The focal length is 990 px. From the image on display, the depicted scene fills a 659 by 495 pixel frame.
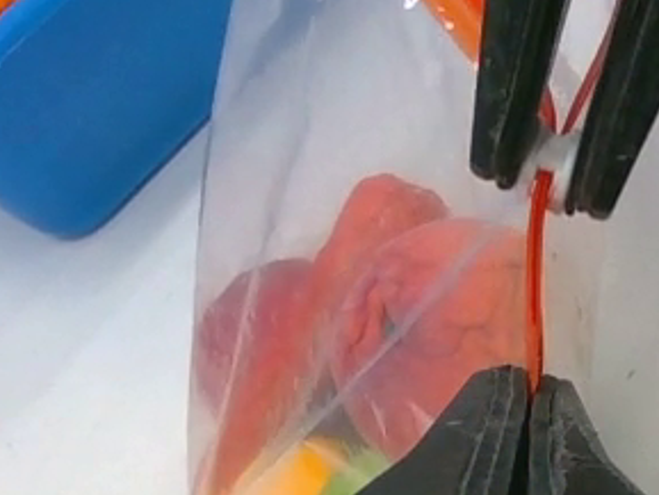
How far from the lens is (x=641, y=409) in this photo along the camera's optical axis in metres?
0.359

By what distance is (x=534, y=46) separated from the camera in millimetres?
147

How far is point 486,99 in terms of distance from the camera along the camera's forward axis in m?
0.155

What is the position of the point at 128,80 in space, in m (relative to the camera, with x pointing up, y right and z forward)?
(0.082, -0.095, 0.530)

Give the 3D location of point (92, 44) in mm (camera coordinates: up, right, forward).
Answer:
(94, -106, 504)

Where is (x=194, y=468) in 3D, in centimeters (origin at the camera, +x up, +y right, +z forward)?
(-8.9, -5.2, 41.8)

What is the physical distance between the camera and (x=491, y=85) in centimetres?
15.4

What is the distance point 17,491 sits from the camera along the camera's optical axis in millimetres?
479

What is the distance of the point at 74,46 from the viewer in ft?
1.629

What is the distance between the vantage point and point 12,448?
1.633 ft

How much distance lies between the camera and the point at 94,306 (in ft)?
1.742

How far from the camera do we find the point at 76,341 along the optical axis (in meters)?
0.521
